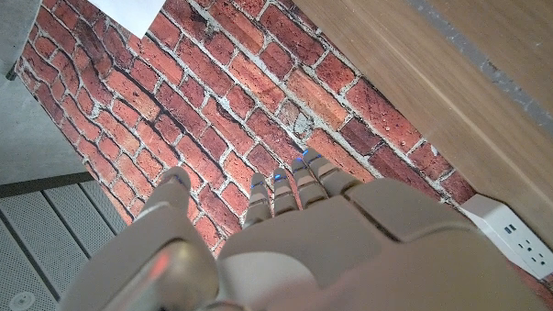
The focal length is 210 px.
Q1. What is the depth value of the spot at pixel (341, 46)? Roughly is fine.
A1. Maybe 46 centimeters.

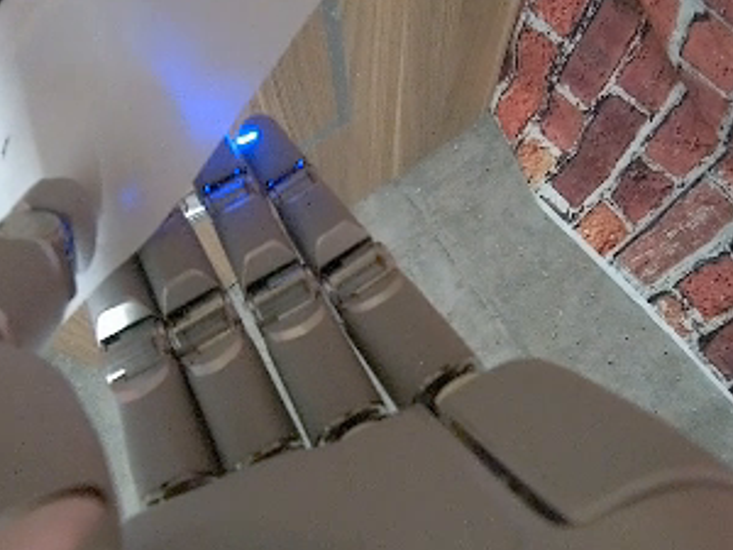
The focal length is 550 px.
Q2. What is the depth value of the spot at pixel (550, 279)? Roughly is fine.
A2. Maybe 83 centimeters.

